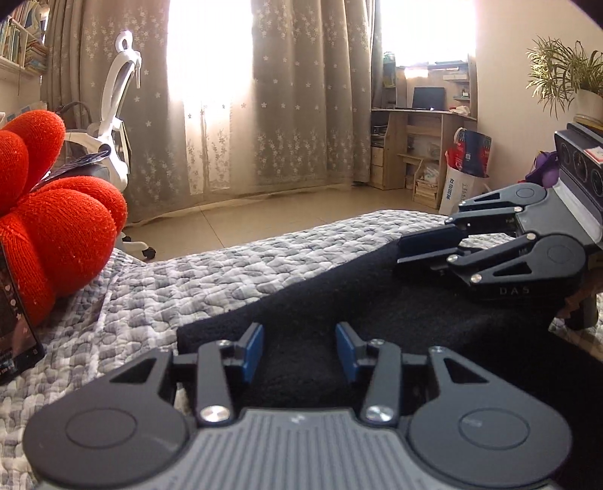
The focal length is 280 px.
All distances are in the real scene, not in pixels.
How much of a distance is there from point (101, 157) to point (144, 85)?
1298mm

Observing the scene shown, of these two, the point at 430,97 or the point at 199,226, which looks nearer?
the point at 199,226

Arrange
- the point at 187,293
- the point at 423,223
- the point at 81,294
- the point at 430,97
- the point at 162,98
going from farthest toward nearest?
the point at 430,97 → the point at 162,98 → the point at 423,223 → the point at 81,294 → the point at 187,293

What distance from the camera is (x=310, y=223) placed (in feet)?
5.14

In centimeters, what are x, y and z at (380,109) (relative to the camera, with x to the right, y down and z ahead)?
(70.4, -130.1, 202.2)

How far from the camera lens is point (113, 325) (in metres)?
0.20

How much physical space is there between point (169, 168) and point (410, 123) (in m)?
1.97

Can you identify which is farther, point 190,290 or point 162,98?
point 162,98

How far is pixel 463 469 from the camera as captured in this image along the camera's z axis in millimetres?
38

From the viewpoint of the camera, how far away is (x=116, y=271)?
381 millimetres

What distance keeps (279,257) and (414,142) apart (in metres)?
2.35

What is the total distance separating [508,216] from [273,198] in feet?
6.38

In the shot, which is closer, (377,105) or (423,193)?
(423,193)

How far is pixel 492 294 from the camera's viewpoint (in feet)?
0.47

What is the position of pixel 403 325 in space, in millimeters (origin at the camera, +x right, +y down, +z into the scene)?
(65, 36, 158)

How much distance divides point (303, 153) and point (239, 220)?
0.75 meters

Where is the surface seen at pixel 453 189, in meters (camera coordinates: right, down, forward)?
(1.015, -0.488, 1.569)

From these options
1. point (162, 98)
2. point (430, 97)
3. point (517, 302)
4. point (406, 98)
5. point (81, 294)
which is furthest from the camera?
point (406, 98)

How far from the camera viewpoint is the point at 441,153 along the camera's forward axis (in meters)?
1.61

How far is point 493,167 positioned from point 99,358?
2.13 metres

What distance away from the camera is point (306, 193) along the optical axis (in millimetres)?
2143

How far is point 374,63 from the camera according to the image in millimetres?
1976

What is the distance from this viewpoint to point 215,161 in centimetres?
177.7
